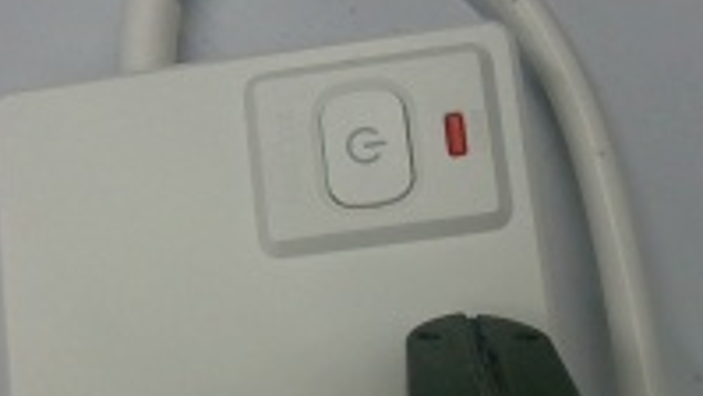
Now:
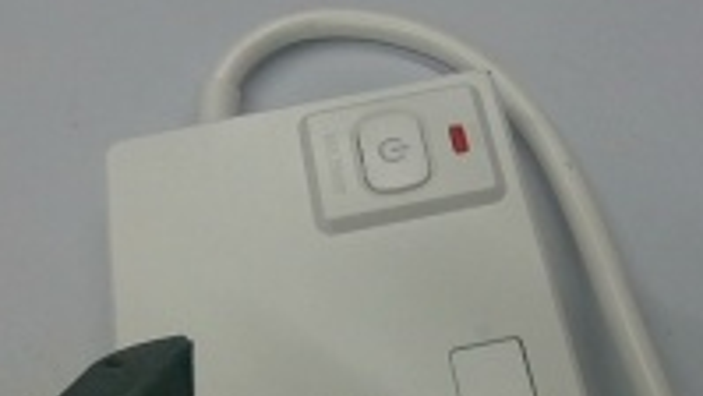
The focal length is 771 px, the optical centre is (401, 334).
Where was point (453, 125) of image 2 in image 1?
[451, 113]
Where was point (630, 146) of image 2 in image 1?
[687, 118]
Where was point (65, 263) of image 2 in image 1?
out of view
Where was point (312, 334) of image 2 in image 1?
[249, 393]
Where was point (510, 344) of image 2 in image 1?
out of view
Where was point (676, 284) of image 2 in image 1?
out of view
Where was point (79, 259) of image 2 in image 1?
out of view
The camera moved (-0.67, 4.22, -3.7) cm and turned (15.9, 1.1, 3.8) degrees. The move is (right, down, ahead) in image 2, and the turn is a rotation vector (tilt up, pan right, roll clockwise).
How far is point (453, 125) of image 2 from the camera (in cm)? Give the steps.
Same point in image 1: (451, 113)
Lens distortion: small
With the camera's turn undone = (451, 113) rotated by (-15.9, -1.1, -3.8) degrees = (427, 330)
Shift in y = 330 - 125 = 205 px
Pixels from centre = 330 - 334 = -4 px
Depth = (focal length * move down - pixels from centre * move ahead) / shift = (771 * 4.22 - (-4) * (-3.7)) / 205 = (3253.62 - 14.8) / 205 = 3238.82 / 205 = 15.8 cm
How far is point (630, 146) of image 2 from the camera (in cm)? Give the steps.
Same point in image 1: (687, 118)
Lens distortion: small
With the camera's turn undone = (687, 118) rotated by (-15.9, -1.1, -3.8) degrees = (652, 321)
Shift in y = 321 - 146 = 175 px
Pixels from centre = 321 - 334 = -13 px
Depth = (focal length * move down - pixels from centre * move ahead) / shift = (771 * 4.22 - (-13) * (-3.7)) / 175 = (3253.62 - 48.1) / 175 = 3205.52 / 175 = 18.3 cm
